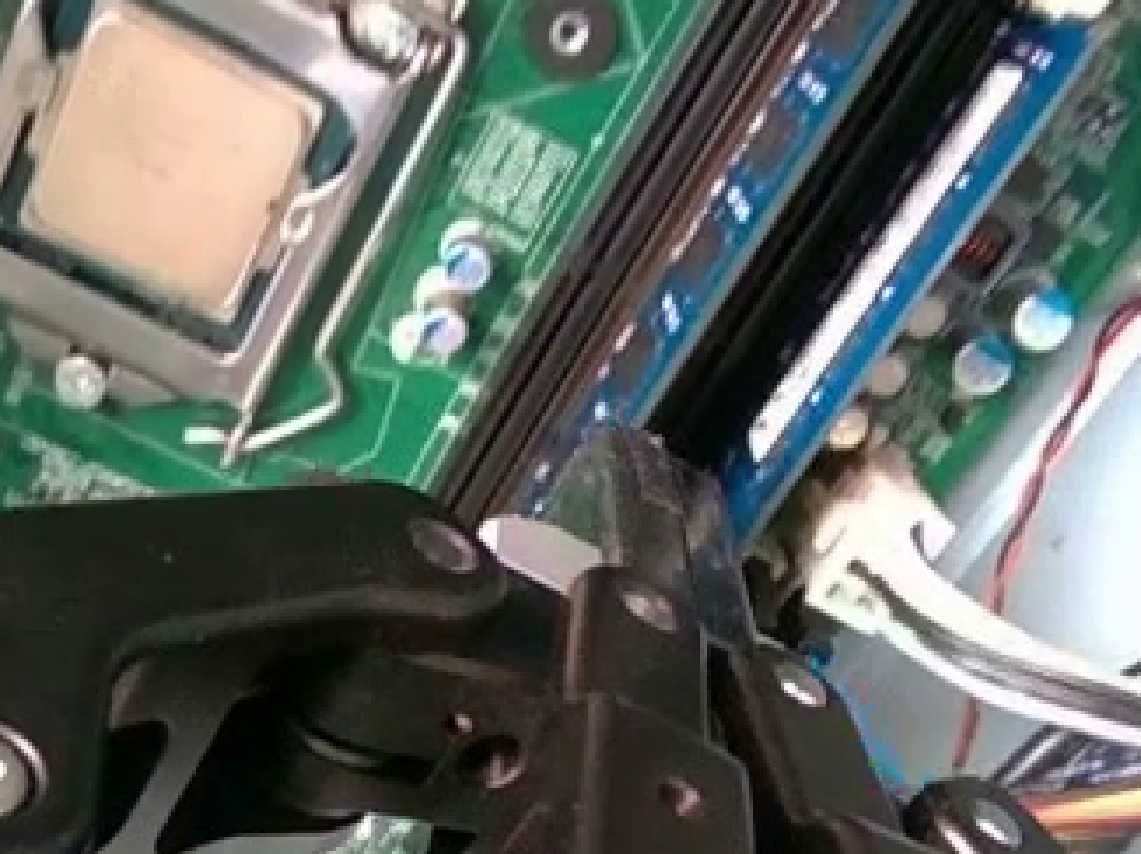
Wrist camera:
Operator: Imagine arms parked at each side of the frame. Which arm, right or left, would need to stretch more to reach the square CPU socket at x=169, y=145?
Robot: Right.
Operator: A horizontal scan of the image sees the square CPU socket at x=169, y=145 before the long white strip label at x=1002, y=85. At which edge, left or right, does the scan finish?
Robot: Right.
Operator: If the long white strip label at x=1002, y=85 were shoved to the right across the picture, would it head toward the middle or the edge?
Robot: The edge.
